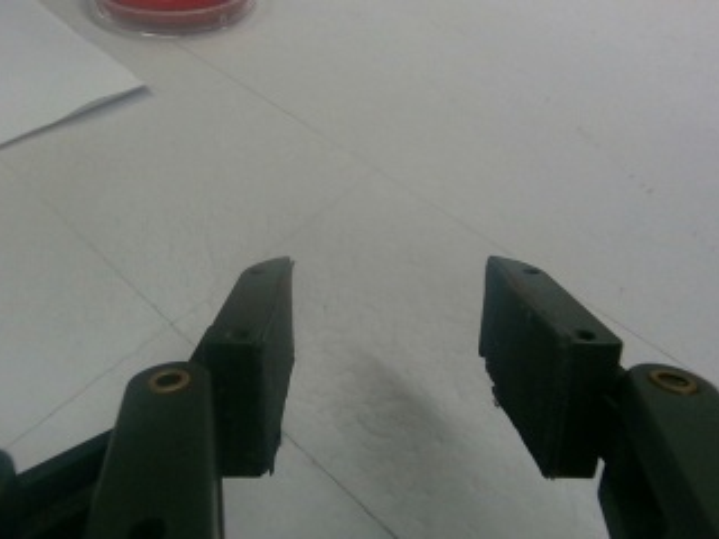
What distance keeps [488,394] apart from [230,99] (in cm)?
14.9

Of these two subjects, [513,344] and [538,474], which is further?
[538,474]

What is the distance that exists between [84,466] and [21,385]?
0.074 m

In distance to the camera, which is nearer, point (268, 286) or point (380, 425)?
point (268, 286)

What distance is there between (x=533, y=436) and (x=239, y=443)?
4.7cm

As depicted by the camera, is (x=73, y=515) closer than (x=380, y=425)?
Yes

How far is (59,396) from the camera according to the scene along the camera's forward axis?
117 mm

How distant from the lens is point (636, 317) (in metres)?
0.154

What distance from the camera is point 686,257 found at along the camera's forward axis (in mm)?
173

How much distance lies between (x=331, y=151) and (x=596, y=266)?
10.1cm

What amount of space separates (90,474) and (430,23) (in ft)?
0.842

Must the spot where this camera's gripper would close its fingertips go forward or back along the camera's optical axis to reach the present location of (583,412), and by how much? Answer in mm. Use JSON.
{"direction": "back", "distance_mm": 41}

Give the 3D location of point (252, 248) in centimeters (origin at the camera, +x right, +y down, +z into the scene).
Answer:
(-3.3, -0.7, 15.2)

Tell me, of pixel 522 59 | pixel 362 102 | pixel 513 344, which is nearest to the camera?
pixel 513 344

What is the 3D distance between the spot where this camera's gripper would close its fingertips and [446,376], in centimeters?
3.6

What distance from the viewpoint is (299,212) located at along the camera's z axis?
0.164 meters

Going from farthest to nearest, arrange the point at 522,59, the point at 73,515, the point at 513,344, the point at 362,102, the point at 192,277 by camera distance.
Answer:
the point at 522,59
the point at 362,102
the point at 192,277
the point at 513,344
the point at 73,515

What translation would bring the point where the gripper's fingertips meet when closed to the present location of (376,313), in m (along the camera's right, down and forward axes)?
(-0.001, 0.006, 0.031)

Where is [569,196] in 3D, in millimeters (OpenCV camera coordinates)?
(78, -27, 185)

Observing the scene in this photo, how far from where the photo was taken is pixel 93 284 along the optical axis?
13.7 cm

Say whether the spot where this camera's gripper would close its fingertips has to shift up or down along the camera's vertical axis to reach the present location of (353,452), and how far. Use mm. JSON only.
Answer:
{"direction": "down", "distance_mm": 38}

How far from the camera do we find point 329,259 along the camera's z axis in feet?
0.502

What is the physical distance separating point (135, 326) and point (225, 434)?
0.071 m

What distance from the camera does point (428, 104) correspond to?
0.688 feet

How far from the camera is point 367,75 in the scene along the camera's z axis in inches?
8.58

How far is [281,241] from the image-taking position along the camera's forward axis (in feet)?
0.508

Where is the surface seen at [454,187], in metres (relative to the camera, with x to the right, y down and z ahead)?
(0.035, -0.030, 0.180)
